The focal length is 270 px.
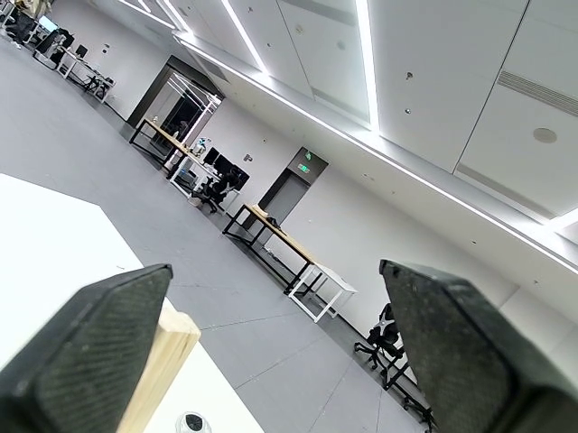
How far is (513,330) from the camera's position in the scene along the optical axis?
0.186ft

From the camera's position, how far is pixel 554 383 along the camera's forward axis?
46 millimetres

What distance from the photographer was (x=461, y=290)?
6.4 cm

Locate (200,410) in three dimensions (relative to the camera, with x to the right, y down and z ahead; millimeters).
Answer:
(-119, 241, 378)

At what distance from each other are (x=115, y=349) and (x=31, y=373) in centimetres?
2.1

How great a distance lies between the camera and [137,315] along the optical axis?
76mm

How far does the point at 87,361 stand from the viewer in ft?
0.182

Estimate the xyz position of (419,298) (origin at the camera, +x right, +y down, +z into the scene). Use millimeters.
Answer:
(36, 17, 74)

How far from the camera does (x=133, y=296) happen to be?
0.073 metres

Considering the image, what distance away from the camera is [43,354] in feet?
0.158

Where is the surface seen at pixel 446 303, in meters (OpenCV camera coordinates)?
(0.037, 0.016, 0.064)

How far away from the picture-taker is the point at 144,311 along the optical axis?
0.262 ft

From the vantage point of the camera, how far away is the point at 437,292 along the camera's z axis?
2.63 inches

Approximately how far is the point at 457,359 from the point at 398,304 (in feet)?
0.082

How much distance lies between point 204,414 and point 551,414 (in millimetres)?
426
